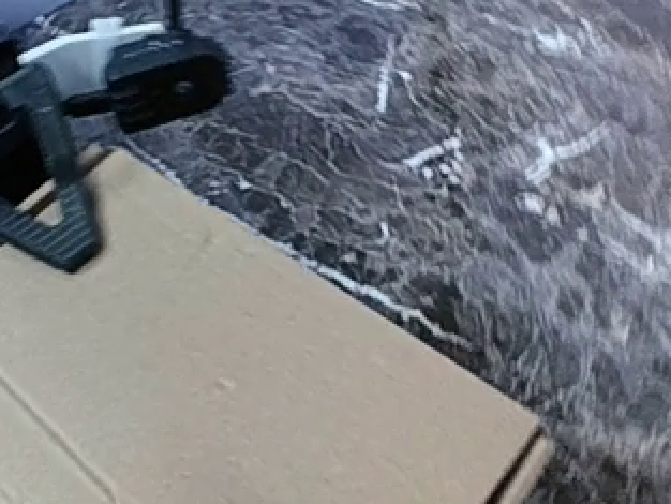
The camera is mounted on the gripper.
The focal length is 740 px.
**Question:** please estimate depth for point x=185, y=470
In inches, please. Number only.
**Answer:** 7.4

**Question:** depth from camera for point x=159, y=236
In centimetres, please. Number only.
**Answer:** 23.1

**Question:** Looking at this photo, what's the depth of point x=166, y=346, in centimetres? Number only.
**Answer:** 20.9

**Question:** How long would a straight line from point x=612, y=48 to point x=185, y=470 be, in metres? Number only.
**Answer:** 0.423

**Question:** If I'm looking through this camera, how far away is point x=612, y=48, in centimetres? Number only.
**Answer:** 47.9

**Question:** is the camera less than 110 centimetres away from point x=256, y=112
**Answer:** Yes.

